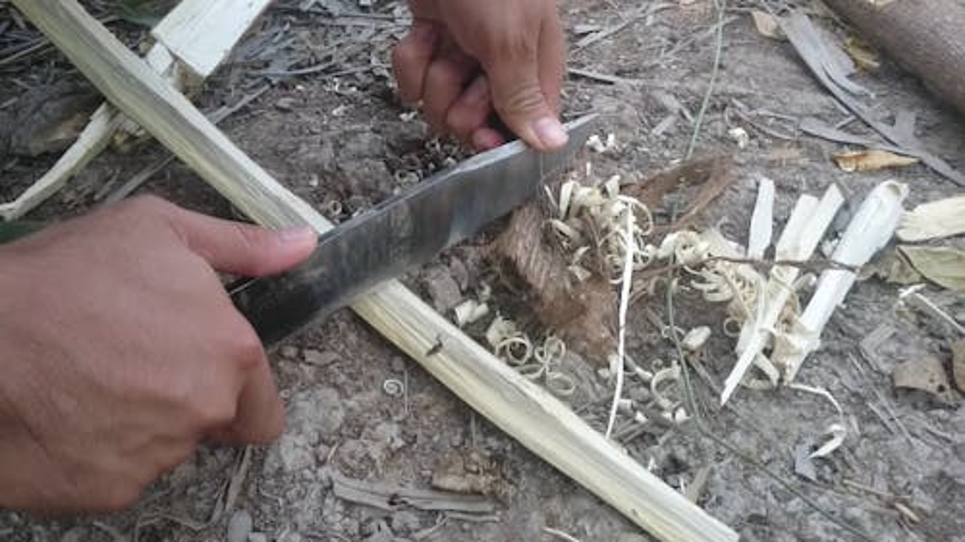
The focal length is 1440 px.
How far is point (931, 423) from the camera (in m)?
0.854
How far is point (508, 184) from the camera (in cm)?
88.9
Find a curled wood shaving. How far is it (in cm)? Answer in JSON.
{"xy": [832, 429], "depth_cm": 84.0}
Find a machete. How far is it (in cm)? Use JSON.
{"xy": [402, 236], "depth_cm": 84.7}
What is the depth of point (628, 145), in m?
1.006
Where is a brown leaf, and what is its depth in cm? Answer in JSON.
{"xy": [558, 286], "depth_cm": 86.4}
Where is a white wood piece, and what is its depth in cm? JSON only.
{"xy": [784, 276], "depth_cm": 89.4}
